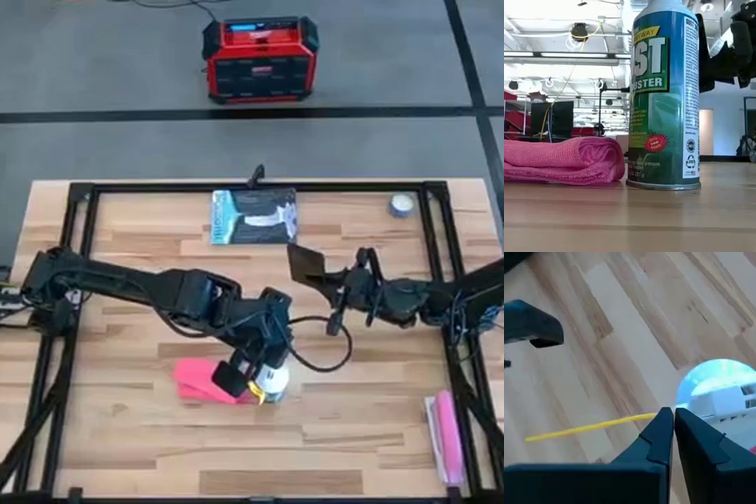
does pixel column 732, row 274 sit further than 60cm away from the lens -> no
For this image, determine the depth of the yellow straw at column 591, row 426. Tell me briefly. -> 35cm, roughly.
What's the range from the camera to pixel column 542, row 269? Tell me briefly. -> Estimated at 43cm.
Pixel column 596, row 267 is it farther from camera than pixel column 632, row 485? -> yes
